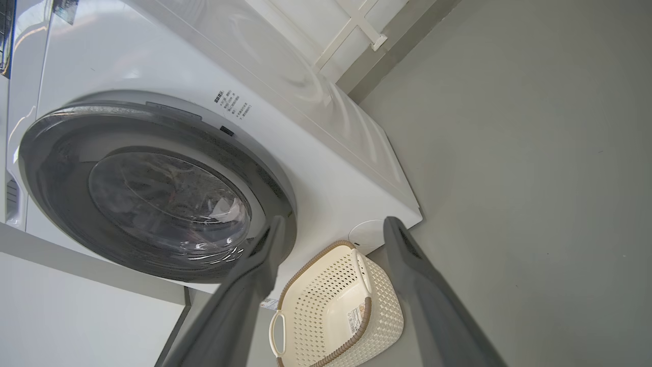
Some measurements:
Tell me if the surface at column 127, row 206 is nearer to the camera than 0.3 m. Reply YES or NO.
NO.
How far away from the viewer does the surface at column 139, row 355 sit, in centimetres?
172.2 cm.
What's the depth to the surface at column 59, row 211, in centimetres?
43.6 cm.
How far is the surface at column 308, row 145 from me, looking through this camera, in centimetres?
41.9 cm.
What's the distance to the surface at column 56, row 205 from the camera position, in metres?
0.426 m.
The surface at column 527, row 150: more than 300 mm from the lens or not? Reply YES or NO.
YES.
